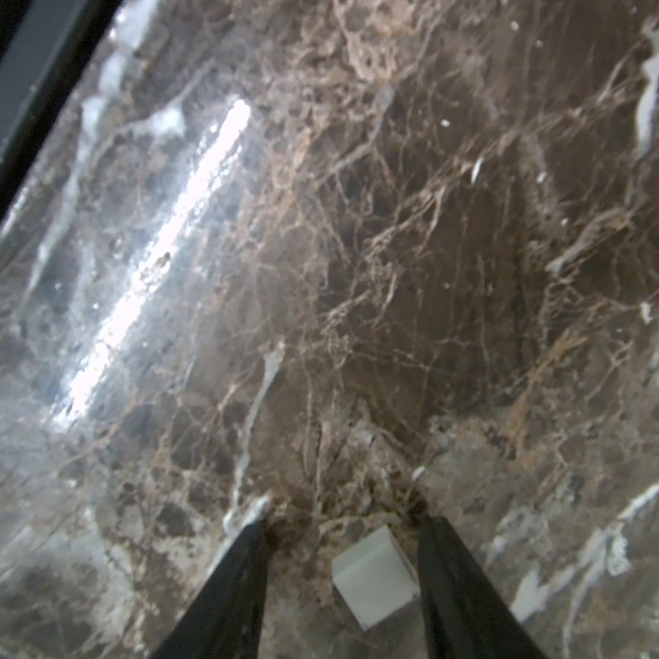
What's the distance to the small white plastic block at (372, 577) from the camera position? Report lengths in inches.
4 inches
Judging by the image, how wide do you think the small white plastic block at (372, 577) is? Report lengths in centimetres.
2 centimetres
